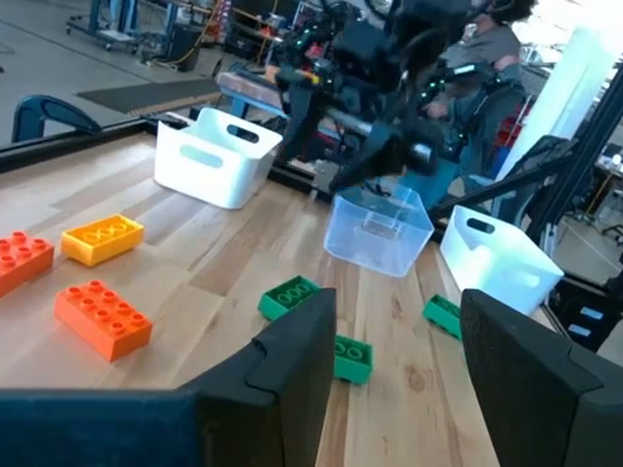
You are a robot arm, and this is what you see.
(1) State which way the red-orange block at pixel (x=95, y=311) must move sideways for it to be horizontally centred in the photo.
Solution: right
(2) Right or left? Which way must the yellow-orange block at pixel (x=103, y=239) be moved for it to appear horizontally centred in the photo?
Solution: right
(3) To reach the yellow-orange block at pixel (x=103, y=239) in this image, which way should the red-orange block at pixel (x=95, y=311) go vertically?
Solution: up
